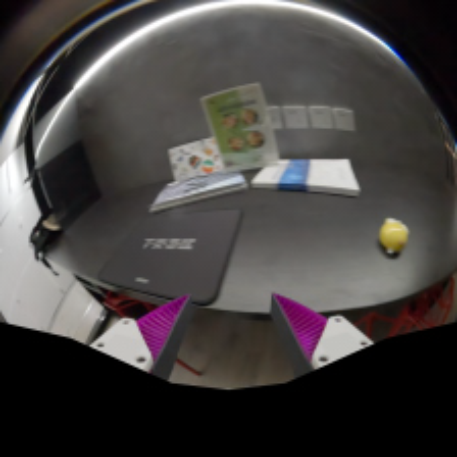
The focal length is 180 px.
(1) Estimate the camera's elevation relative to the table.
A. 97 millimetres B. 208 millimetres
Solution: B. 208 millimetres
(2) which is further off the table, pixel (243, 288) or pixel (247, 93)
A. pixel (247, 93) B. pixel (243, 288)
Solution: A. pixel (247, 93)
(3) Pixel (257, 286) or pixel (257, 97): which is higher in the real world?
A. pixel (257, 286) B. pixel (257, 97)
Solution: B. pixel (257, 97)
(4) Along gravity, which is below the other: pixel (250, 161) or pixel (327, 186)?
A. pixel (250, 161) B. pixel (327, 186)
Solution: B. pixel (327, 186)
